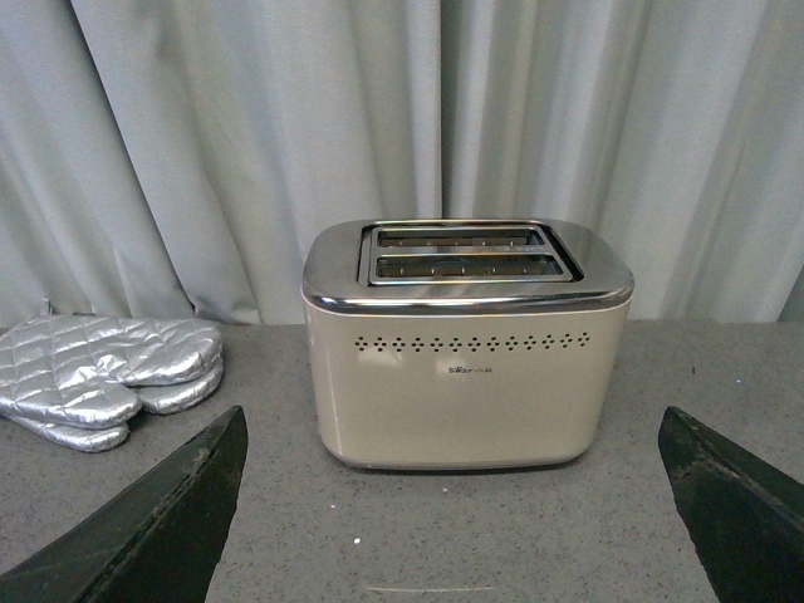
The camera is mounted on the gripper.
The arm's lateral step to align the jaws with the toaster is 1.4 in to the right.
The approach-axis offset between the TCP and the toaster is 8.5 in.
